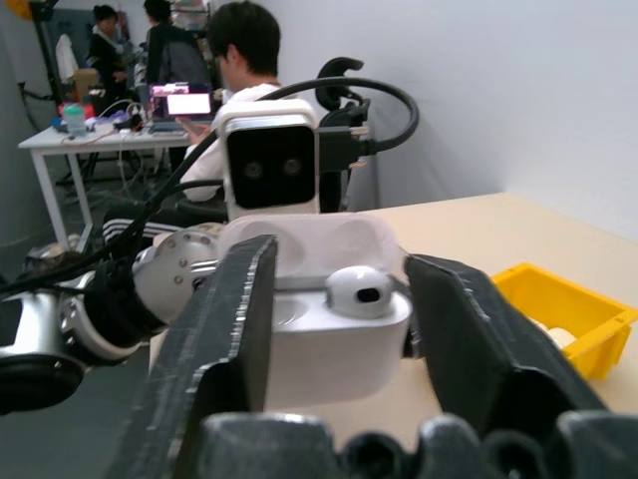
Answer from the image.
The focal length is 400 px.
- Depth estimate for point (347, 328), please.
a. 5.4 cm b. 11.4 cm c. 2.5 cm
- b. 11.4 cm
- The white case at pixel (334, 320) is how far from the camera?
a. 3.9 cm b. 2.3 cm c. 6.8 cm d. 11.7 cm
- d. 11.7 cm
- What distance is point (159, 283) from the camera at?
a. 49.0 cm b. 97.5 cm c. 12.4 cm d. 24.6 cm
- d. 24.6 cm
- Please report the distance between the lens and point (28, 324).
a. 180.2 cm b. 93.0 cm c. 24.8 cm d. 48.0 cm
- c. 24.8 cm
